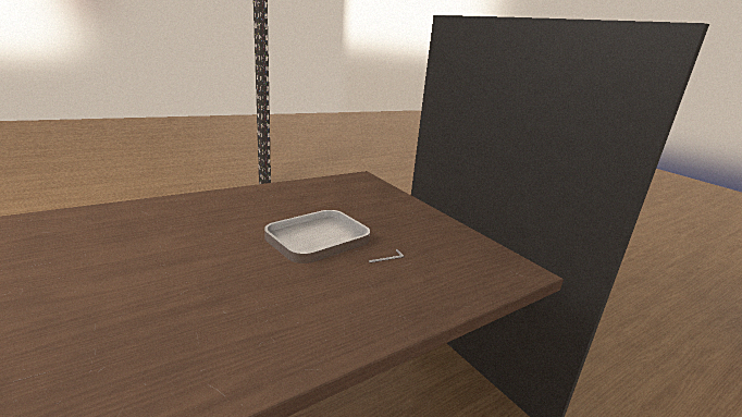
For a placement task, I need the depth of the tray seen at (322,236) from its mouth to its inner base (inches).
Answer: 0.7
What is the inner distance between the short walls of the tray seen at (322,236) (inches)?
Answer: 7.5
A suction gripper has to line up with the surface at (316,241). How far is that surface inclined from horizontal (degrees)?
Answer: 0
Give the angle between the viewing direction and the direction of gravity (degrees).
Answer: 67
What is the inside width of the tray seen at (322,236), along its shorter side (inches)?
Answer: 5.9
